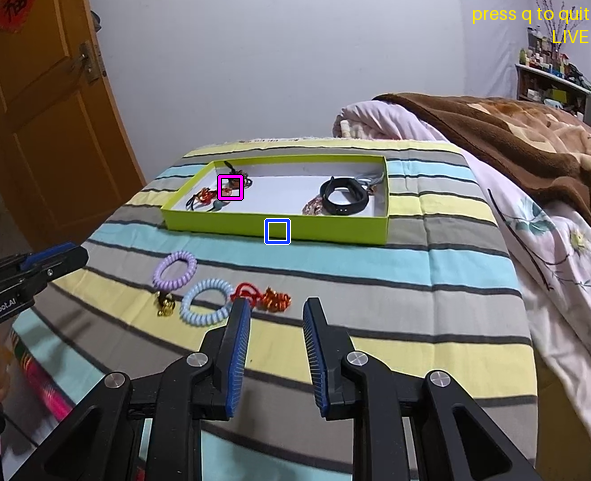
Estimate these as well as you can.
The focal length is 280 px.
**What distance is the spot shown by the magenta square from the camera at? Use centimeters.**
40 centimetres

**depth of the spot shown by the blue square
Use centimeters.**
29 centimetres

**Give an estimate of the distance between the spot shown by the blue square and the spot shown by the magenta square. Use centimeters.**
14 centimetres

